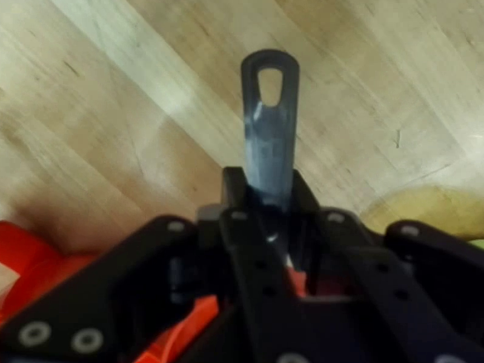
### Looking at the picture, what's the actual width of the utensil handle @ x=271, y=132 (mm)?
I'd estimate 17 millimetres.

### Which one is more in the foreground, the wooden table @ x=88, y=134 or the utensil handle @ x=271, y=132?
The utensil handle is closer.

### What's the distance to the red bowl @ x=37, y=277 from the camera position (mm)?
About 247 millimetres from the camera.

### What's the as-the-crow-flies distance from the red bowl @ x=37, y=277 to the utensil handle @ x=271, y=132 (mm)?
About 168 millimetres apart.

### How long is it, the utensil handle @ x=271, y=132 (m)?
Approximately 0.05 metres.

